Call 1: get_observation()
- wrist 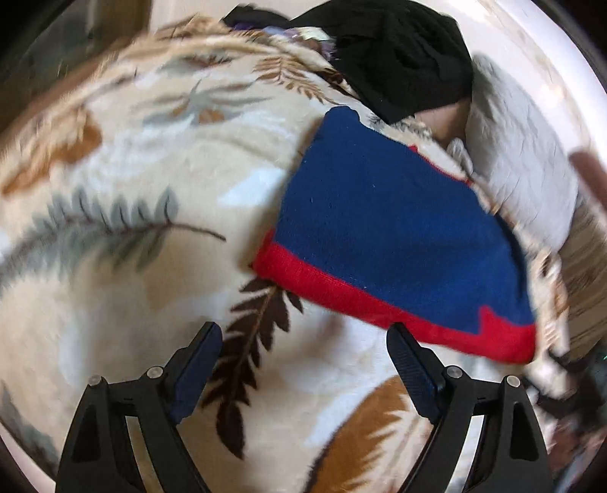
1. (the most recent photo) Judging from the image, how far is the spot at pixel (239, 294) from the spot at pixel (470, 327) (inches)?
Approximately 7.6 inches.
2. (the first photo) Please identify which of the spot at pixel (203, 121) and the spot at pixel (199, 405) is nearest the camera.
The spot at pixel (199, 405).
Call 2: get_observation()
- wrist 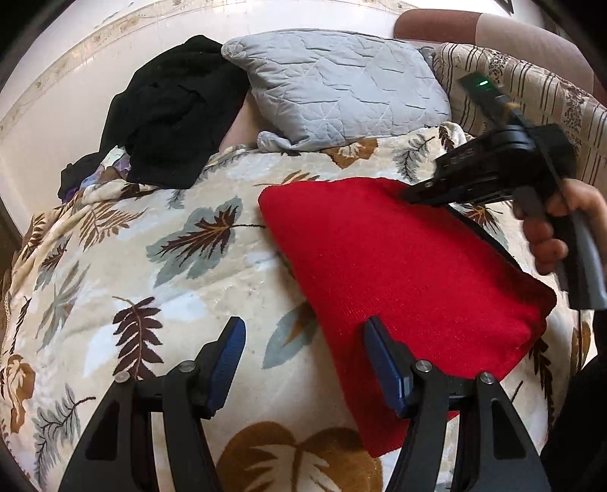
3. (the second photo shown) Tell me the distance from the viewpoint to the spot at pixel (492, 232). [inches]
Approximately 9.8 inches.
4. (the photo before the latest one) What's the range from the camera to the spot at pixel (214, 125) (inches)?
Approximately 7.0 inches.
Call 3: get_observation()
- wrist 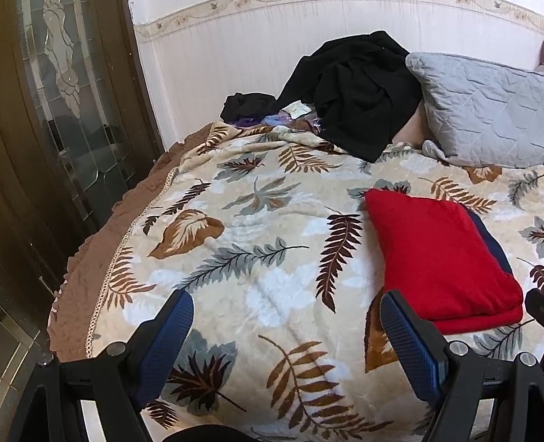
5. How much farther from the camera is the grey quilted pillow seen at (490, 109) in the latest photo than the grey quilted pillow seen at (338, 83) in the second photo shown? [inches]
5.9 inches.
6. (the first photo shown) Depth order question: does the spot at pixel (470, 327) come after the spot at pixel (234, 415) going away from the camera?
Yes.
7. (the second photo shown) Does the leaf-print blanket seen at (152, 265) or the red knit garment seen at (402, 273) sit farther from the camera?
The leaf-print blanket.
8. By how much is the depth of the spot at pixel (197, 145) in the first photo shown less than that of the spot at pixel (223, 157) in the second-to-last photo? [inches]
10.9 inches.
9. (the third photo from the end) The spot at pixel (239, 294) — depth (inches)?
Approximately 5.0 inches.
